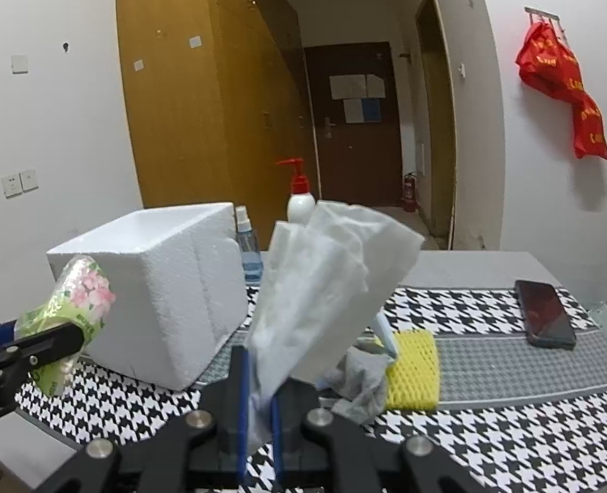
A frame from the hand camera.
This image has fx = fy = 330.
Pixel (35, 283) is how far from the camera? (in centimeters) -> roughly 96.8 centimeters
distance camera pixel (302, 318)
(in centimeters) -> roughly 9.6 centimeters
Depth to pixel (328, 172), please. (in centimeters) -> roughly 395.4 centimeters
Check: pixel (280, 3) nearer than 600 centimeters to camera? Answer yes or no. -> yes
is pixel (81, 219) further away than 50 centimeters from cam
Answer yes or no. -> yes
